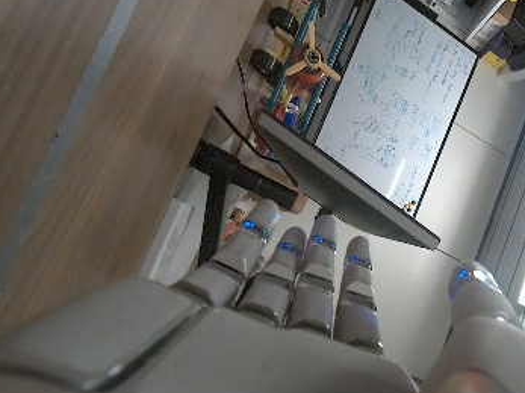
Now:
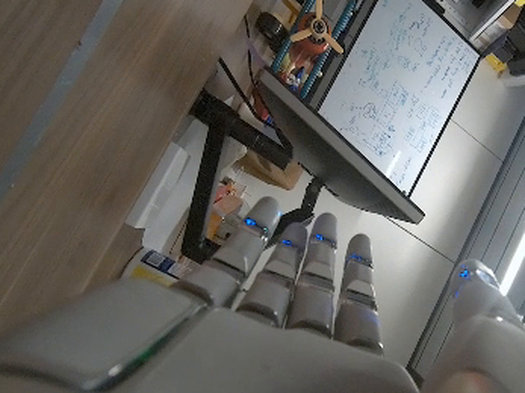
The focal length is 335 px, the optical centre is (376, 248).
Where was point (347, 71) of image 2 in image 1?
[345, 89]
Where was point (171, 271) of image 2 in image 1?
hidden
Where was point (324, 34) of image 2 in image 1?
[319, 63]
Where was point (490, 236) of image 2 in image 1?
[507, 235]
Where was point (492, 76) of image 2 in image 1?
[492, 74]
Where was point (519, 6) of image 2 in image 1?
[514, 1]
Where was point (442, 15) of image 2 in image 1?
[435, 20]
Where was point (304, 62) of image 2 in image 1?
[302, 92]
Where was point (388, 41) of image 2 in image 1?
[383, 53]
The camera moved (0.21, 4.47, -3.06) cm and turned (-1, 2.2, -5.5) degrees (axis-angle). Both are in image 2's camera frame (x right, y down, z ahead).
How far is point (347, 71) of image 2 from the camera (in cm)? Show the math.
Same point in image 1: (345, 89)
Lens distortion: small, but non-square pixels can throw off triangulation
Estimated depth ≈ 202.2 cm
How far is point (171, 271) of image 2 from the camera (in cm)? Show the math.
Same point in image 1: hidden, so can't triangulate
Estimated depth ≈ 76.9 cm
